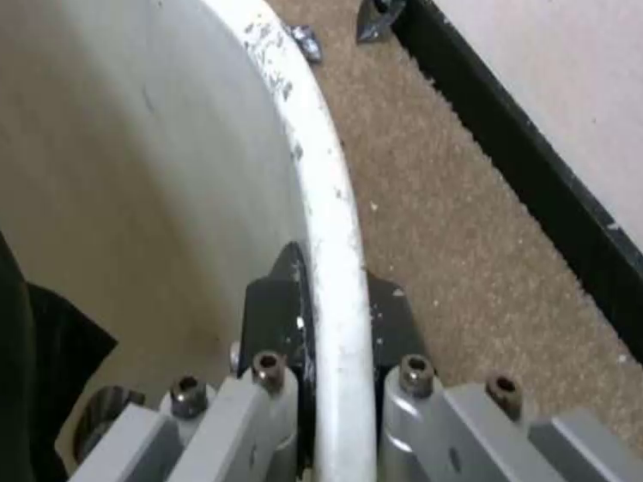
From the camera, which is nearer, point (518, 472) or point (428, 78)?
point (518, 472)

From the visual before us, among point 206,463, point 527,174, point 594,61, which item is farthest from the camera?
point 527,174

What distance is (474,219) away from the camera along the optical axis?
407 millimetres

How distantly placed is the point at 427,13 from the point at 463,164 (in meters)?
0.120

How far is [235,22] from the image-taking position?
127 mm

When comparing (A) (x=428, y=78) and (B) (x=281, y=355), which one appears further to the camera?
(A) (x=428, y=78)

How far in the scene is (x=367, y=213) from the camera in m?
0.417

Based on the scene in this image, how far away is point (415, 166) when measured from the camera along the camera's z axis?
16.94 inches

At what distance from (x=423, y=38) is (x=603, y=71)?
0.195m

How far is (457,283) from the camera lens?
387 mm

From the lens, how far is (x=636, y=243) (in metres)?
0.316

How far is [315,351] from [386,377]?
0.67 inches

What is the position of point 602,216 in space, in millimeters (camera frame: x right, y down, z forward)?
(216, -14, 338)

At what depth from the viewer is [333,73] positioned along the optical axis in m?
0.478

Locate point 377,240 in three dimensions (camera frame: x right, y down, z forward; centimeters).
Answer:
(5.2, 0.0, 40.6)

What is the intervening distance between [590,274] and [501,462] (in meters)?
0.347

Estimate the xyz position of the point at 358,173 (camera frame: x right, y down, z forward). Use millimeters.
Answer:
(36, -52, 432)

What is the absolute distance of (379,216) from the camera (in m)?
0.415

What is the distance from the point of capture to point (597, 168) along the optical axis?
0.325m

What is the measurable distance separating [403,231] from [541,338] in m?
0.135

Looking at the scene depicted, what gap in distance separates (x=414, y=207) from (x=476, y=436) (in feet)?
1.149

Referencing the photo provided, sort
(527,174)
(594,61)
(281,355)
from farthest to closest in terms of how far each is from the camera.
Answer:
(527,174), (594,61), (281,355)

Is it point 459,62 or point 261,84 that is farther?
point 459,62
